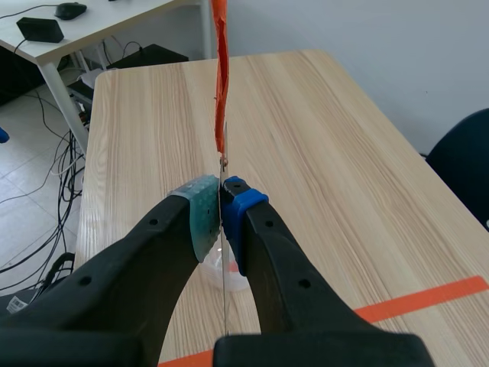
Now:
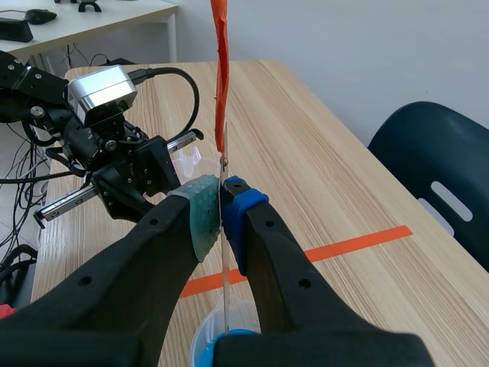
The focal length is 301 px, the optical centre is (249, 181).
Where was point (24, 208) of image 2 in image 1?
[67, 200]
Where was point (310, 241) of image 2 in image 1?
[363, 295]
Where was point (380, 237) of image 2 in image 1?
[448, 291]
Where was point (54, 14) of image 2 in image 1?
[84, 7]
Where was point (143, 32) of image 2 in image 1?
[175, 16]
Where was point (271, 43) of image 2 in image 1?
[314, 26]
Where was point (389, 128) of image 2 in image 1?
[456, 137]
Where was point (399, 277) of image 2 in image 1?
[475, 350]
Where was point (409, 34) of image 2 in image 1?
out of view
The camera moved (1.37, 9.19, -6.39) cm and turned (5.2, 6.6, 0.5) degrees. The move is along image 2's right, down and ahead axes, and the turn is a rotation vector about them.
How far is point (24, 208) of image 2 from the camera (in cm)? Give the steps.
In image 1: (67, 200)
Lens distortion: small
Corrected for the turn = (67, 200) rotated by (-5.2, -6.6, -0.5) degrees = (14, 232)
Parallax in y = 232 − 208 = 24 px
Pixels from centre = 232 − 181 = 51 px
Depth = (focal length × move down − pixels from centre × move ahead) ÷ parallax = (301 × 9.19 − 51 × (-6.39)) ÷ 24 = (2766.19 − (-325.89)) ÷ 24 = 3092.08 ÷ 24 = 128.8 cm
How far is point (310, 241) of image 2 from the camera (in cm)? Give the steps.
In image 1: (363, 295)
Lens distortion: small
Corrected for the turn = (363, 295) rotated by (-5.2, -6.6, -0.5) degrees = (329, 322)
Parallax in y = 322 − 241 = 81 px
Pixels from centre = 322 − 181 = 141 px
Depth = (focal length × move down − pixels from centre × move ahead) ÷ parallax = (301 × 9.19 − 141 × (-6.39)) ÷ 81 = (2766.19 − (-900.99)) ÷ 81 = 3667.18 ÷ 81 = 45.3 cm
